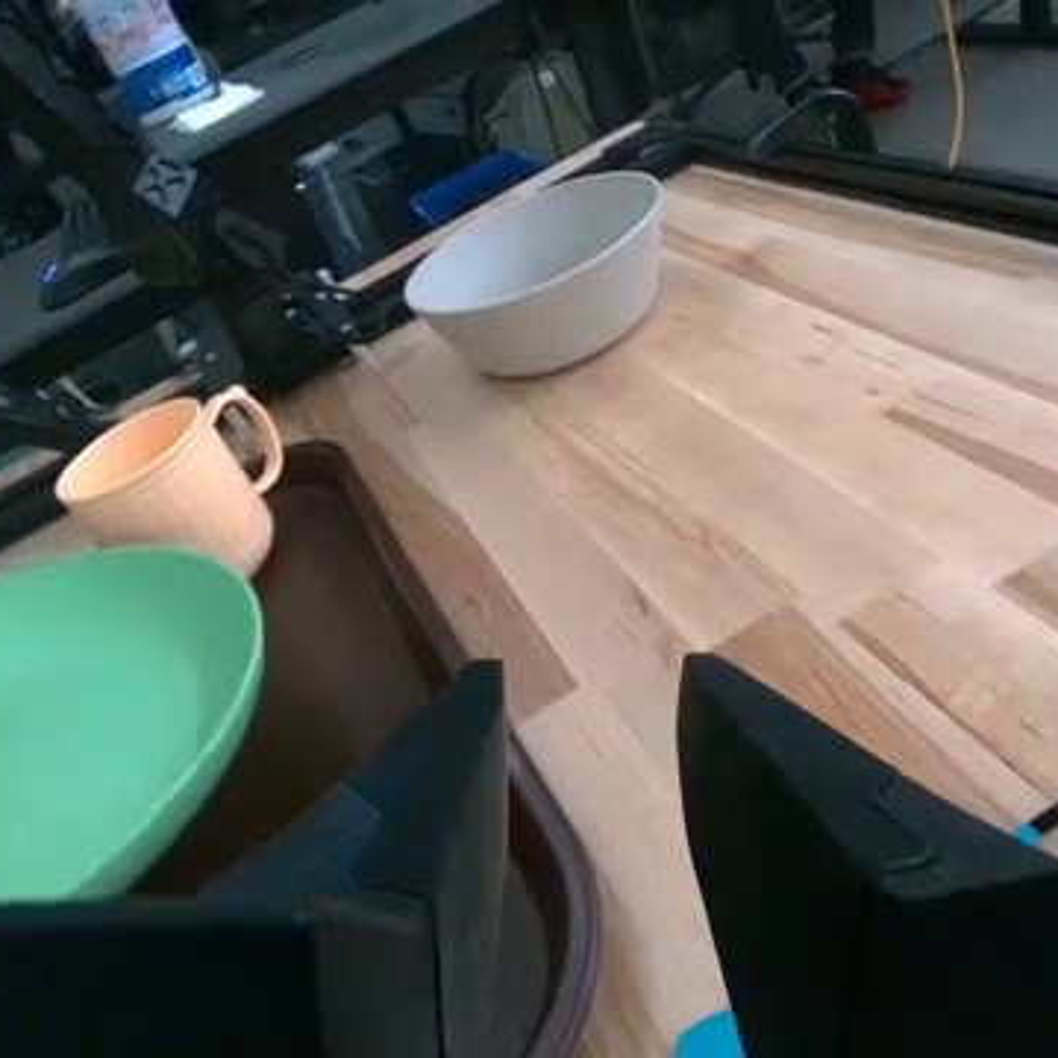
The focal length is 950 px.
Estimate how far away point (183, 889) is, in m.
0.363
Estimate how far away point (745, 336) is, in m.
0.526
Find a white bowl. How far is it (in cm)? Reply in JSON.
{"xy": [521, 254], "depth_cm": 66.5}
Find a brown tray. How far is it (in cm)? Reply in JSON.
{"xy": [357, 671], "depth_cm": 42.7}
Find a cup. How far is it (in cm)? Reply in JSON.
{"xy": [157, 486], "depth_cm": 47.1}
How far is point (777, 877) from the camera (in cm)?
7.3
